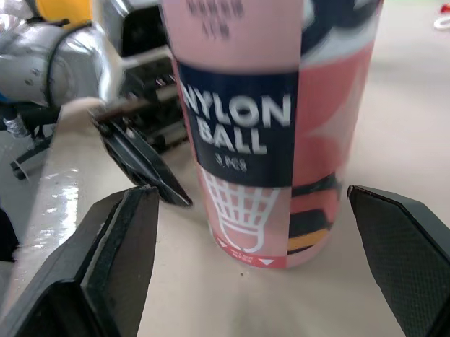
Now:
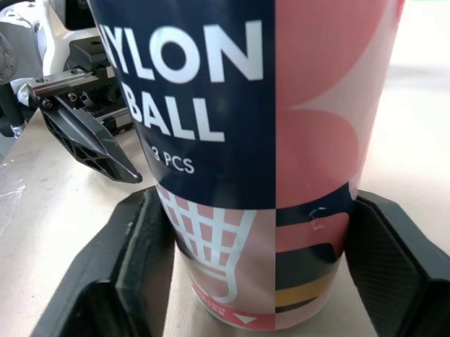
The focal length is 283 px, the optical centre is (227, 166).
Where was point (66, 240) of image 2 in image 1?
hidden
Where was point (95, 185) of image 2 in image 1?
hidden
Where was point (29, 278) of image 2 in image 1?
hidden
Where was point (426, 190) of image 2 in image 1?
[379, 153]
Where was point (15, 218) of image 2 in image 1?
[81, 184]
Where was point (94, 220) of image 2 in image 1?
hidden
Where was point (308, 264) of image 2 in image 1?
on the gripper
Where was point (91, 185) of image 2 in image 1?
hidden
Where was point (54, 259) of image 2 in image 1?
hidden
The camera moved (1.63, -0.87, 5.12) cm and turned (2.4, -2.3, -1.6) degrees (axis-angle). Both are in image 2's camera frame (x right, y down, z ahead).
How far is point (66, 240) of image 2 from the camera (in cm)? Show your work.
In image 1: hidden, so can't triangulate
Estimated depth ≈ 12.5 cm
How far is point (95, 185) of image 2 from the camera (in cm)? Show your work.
In image 1: hidden, so can't triangulate
Estimated depth ≈ 15.6 cm
